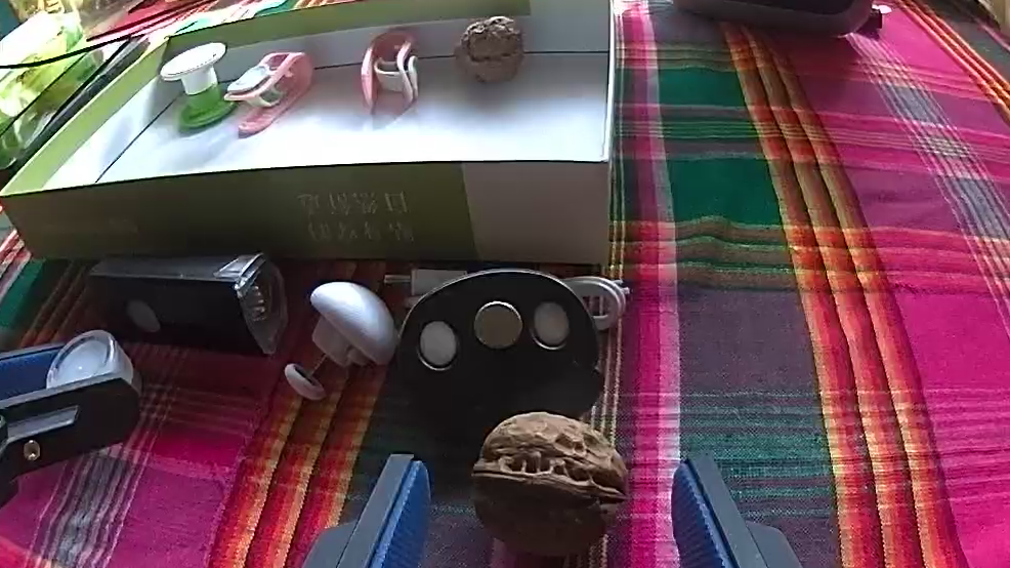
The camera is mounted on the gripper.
For the brown walnut seen at x=551, y=483, is its width over 3 inches?
Nope
